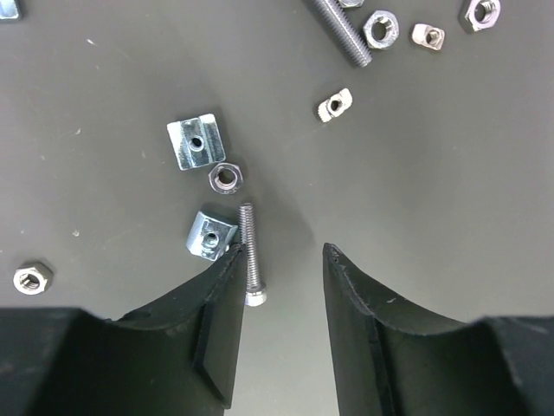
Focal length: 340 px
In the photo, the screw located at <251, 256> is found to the left of the gripper.
